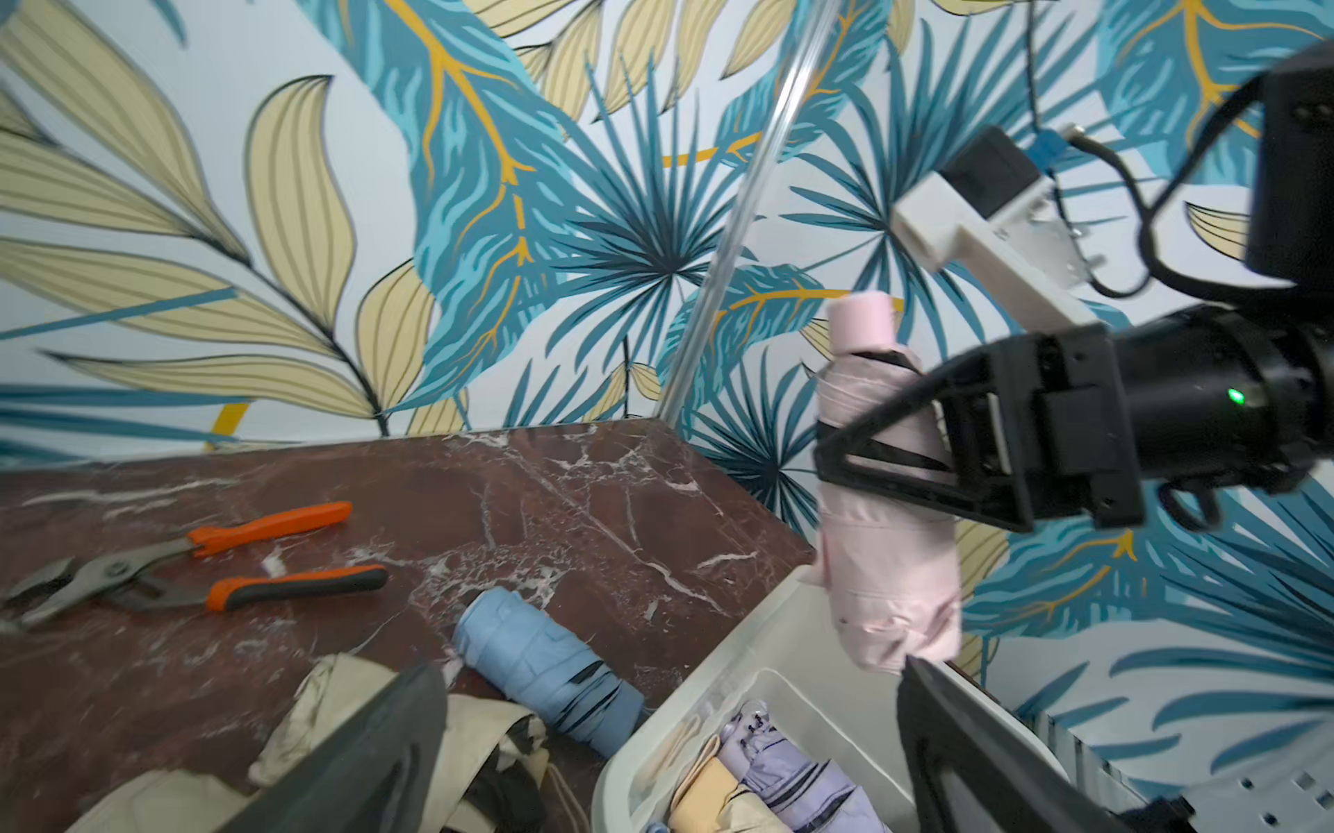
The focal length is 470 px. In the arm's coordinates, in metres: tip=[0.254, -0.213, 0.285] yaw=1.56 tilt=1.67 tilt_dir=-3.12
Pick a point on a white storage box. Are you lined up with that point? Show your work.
White storage box: pixel (780, 661)
Where the gripper would land if it went straight down: below the image
Gap right in the image ~ 0.202 m
Gap up in the image ~ 0.254 m
Image right, in the arm's axes = (cos(yaw), sin(yaw)) = (cos(1.56), sin(1.56)) = (0.011, 1.000)
Image up, in the arm's axes = (-sin(yaw), cos(yaw)) = (-1.000, 0.011)
Move = gap right * image right + gap up * image up = 0.202 * (0.011, 1.000) + 0.254 * (-1.000, 0.011) = (-0.252, 0.205) m
Goal = tip + move = (0.254, -0.213) + (-0.252, 0.205) = (0.002, -0.008) m
Length of the move = sqrt((-0.252)**2 + 0.205**2) = 0.325 m
Lined up (within 0.02 m)? 0.325 >= 0.02, so no
